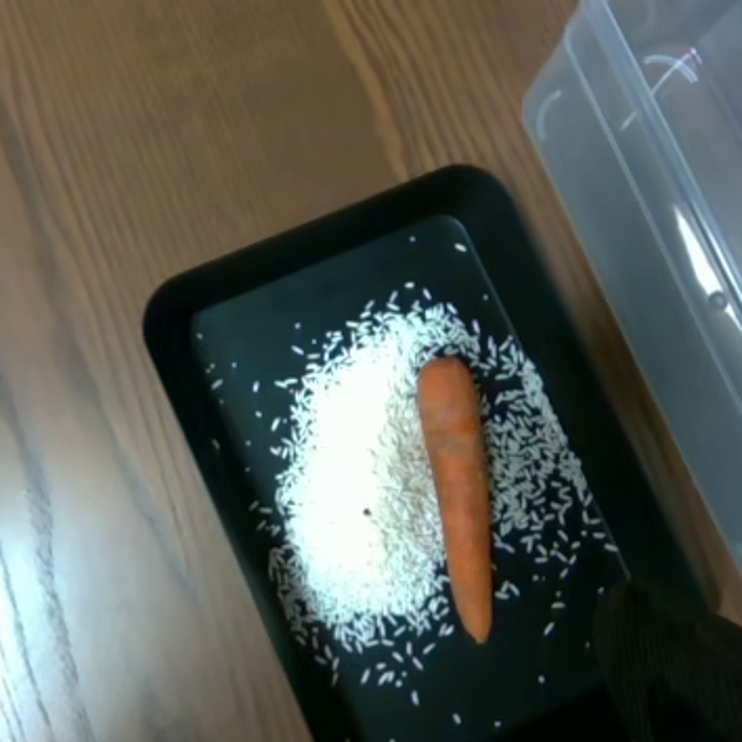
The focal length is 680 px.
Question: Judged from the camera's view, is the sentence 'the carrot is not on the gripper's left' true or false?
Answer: True.

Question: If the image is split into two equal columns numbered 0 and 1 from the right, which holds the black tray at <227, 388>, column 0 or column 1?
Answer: Column 1.

